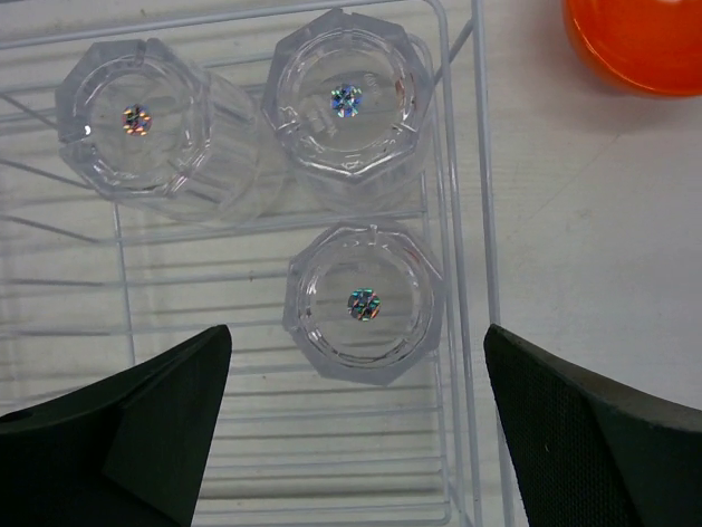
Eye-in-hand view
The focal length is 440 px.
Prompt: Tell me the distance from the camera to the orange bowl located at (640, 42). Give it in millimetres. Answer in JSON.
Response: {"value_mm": 245}

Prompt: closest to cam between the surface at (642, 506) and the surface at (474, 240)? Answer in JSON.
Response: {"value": "surface at (642, 506)"}

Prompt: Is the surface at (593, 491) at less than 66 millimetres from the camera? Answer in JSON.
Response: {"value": false}

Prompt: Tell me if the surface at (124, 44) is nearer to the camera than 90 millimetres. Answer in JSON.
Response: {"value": false}

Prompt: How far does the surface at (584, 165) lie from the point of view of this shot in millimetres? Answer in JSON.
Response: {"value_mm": 264}

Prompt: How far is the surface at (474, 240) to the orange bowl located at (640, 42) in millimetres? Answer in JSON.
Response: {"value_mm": 143}

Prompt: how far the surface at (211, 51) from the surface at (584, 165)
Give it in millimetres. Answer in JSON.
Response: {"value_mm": 243}

